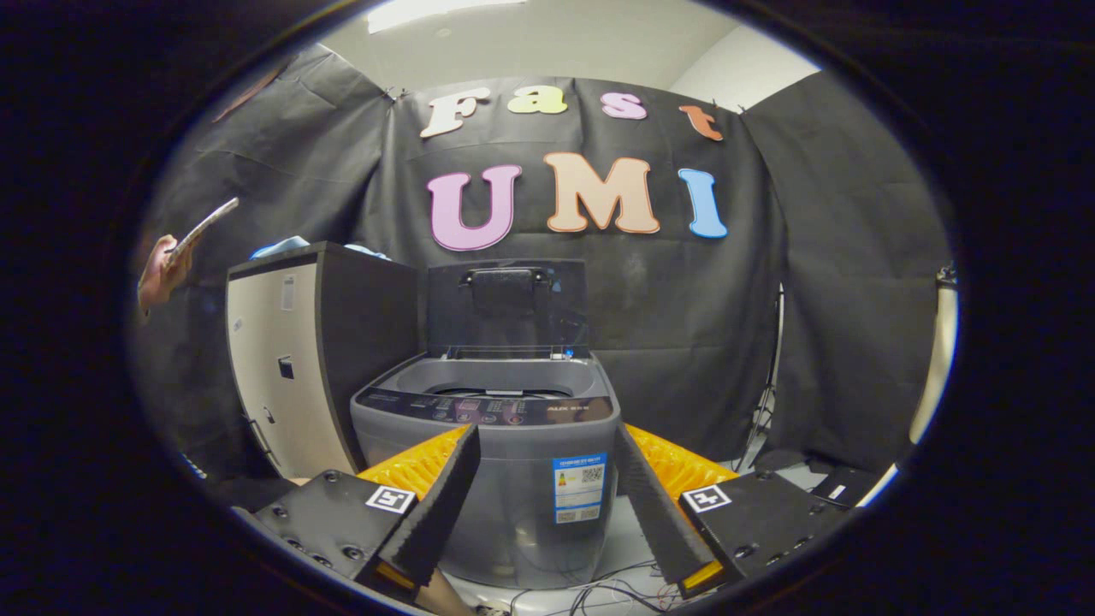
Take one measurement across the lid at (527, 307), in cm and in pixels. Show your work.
Real size ≈ 33.9 cm
Edges: (427, 309), (585, 307)
Apparent size = sqrt((585 - 427)^2 + (309 - 307)^2) = 158 px
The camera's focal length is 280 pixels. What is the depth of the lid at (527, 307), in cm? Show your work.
Distance from the camera = focal length * real size / apparent size = 280 * 33.9 / 158 = 60.1 cm
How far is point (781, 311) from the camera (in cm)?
80.4
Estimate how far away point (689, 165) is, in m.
0.73
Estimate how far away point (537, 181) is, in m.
0.71
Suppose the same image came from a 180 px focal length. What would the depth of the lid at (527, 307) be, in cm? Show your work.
Distance from the camera = focal length * real size / apparent size = 180 * 33.9 / 158 = 38.6 cm
